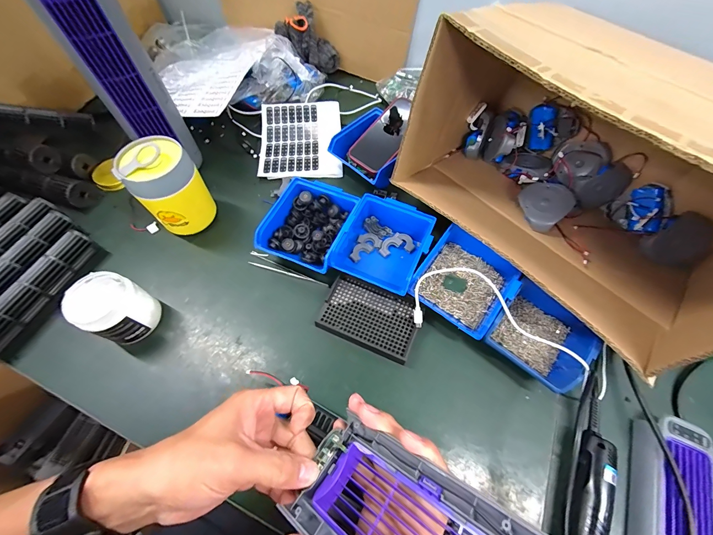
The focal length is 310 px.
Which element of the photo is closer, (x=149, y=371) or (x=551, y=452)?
(x=551, y=452)

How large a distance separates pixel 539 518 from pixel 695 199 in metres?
0.49

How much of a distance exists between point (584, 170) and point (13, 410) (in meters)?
1.47

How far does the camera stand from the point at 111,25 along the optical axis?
1.251ft

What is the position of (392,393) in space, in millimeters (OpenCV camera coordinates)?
(48, 168, 416)

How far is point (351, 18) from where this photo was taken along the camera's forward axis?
65.0cm

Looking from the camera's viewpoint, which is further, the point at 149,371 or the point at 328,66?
the point at 328,66

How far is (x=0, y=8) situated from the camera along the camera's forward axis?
0.53 m

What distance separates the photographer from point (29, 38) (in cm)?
62.4

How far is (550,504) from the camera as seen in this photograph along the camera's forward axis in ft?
1.16

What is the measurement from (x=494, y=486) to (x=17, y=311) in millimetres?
664

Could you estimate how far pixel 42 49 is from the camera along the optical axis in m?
0.67

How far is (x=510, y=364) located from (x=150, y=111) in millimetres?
652

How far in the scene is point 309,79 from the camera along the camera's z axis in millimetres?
671

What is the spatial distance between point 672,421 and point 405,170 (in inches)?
18.35

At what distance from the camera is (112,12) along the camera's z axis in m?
0.38

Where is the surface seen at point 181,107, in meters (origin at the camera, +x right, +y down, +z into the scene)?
(-0.316, -0.289, 0.562)

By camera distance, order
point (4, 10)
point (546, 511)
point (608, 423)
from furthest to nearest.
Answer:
point (4, 10)
point (608, 423)
point (546, 511)

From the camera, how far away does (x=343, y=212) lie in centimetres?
50.1

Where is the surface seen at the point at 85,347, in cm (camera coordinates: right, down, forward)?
(-38.8, 11.4, 45.1)

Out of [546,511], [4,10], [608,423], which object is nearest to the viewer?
[546,511]

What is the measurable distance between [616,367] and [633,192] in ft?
0.92

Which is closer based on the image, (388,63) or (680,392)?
(680,392)
